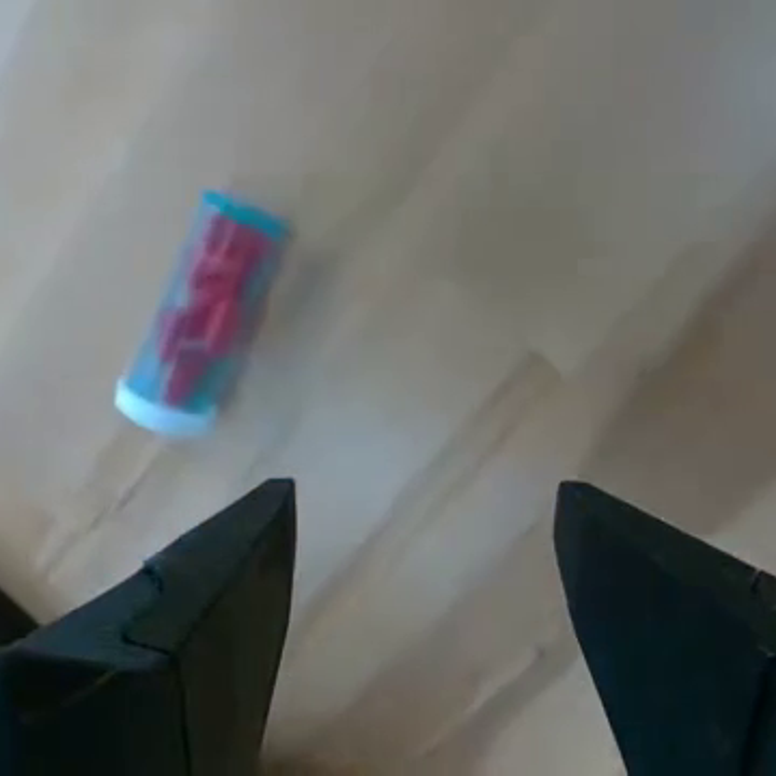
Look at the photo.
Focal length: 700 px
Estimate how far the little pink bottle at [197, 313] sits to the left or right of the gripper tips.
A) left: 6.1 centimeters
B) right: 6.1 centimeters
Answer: A
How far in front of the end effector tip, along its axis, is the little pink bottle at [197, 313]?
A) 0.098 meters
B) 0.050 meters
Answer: A
